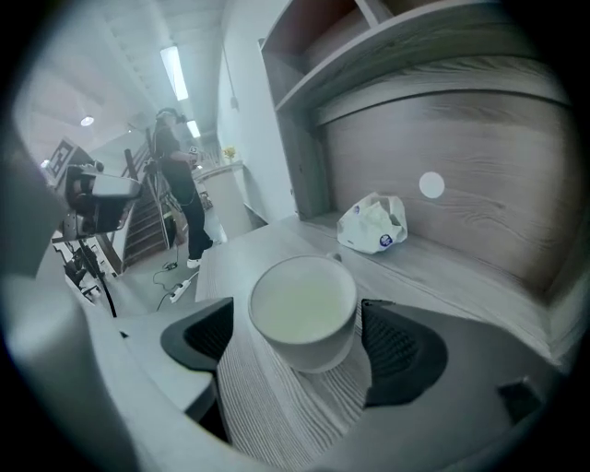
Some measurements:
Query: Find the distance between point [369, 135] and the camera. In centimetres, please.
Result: Approximately 26.6 centimetres.
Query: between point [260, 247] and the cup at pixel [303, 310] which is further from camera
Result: I'd go with point [260, 247].
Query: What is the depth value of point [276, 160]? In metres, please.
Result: Looks like 0.800 metres.
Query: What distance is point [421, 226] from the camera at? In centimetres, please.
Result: 24.4 centimetres from the camera.
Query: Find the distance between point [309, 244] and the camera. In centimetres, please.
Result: Its depth is about 33.3 centimetres.
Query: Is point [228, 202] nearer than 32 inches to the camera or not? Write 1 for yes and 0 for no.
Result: 0
